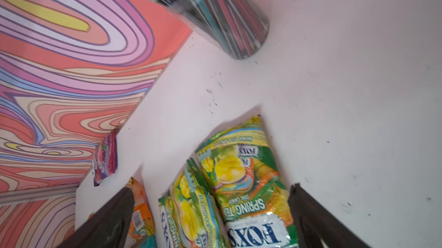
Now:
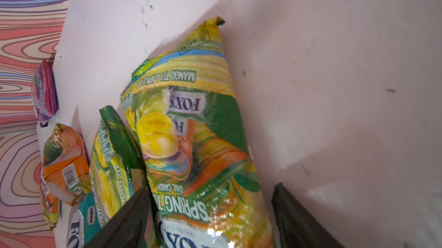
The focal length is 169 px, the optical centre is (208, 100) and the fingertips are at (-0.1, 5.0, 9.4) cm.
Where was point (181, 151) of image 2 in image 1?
[247, 174]
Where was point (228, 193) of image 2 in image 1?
[273, 191]
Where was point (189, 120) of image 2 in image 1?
[250, 158]
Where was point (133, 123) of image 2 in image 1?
[212, 165]
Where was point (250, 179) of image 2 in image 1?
[282, 184]
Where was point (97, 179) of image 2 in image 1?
[177, 210]
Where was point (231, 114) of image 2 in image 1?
[270, 154]
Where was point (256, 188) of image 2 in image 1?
[285, 188]
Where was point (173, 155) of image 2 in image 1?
[241, 178]
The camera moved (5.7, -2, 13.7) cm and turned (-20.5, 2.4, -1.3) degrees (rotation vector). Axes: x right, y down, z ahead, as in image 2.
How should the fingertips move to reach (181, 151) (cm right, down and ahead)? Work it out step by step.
Match in image 1: (247, 174)
Lens distortion: small
Corrected for the turn = (247, 174) rotated by (20.5, -2.4, 1.3) degrees = (236, 110)
Disparity in x = 236 - 181 = 55 px
Pixels from centre = 236 - 208 = 28 px
Depth = (focal length * move right - pixels from centre * move ahead) / disparity = (169 * 5.7 - 28 * 13.7) / 55 = (963.3 - 383.6) / 55 = 579.7 / 55 = 10.5 cm
Right of the camera ≈ -1.7 cm
Down from the camera ≈ 3.0 cm
From the fingertips = (right, down, depth) - fingertips = (-1.7, 3.0, 10.5) - (-0.1, 5.0, 9.4) = (-1.6, -2.0, 1.1) cm
Between the fingers? no
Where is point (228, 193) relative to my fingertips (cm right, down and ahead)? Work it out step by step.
Match in image 1: (273, 191)
Lens distortion: small
Corrected for the turn = (273, 191) rotated by (20.5, -2.4, 1.3) degrees = (257, 124)
Disparity in y = 124 - 193 = -69 px
Pixels from centre = 124 - 100 = 24 px
Depth = (focal length * move down - pixels from centre * move ahead) / disparity = (169 * (-2) - 24 * 13.7) / (-69) = (-338 - 328.8) / (-69) = -666.8 / (-69) = 9.7 cm
Right of the camera ≈ 1.1 cm
Down from the camera ≈ 5.0 cm
From the fingertips = (right, down, depth) - fingertips = (1.1, 5.0, 9.7) - (-0.1, 5.0, 9.4) = (1.2, 0.0, 0.3) cm
Between the fingers? yes
